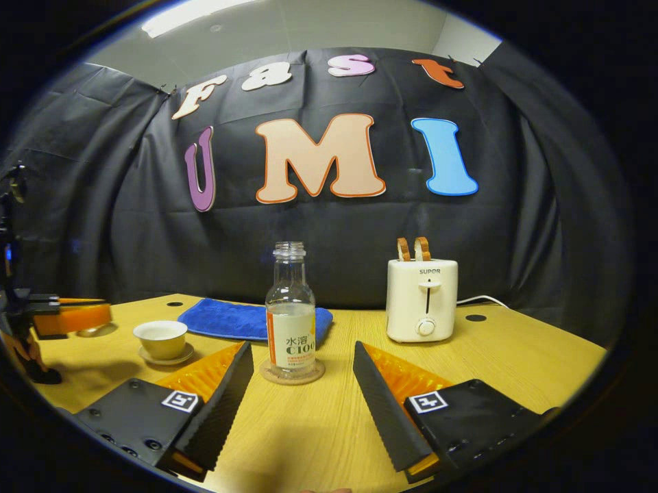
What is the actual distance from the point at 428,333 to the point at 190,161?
938mm

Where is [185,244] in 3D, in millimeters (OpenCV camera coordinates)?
(-530, -22, 635)

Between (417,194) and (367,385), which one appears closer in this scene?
(367,385)

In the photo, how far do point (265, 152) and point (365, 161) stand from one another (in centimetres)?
30.3

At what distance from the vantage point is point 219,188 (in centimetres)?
59.1

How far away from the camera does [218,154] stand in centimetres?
57.3

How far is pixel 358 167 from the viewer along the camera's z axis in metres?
0.539

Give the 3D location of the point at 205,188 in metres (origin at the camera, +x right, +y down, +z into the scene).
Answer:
(-0.411, -0.236, 0.585)

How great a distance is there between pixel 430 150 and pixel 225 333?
0.754m

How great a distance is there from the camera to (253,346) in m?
0.311

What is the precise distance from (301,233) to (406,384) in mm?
531

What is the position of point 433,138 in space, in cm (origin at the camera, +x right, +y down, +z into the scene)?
(33.8, -39.1, 48.4)

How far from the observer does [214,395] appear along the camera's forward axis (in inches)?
2.25

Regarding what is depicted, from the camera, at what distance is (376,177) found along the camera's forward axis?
53.6 cm

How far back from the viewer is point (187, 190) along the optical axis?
2.051 ft

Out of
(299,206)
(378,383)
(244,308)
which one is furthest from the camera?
(299,206)

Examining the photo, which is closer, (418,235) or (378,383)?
(378,383)

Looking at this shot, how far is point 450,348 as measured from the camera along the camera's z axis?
0.270 m

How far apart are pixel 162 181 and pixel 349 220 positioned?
725mm

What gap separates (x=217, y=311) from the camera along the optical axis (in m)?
0.424

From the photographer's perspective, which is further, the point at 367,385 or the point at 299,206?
the point at 299,206

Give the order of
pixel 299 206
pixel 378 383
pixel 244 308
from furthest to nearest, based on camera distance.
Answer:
pixel 299 206 → pixel 244 308 → pixel 378 383

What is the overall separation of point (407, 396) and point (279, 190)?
598 mm
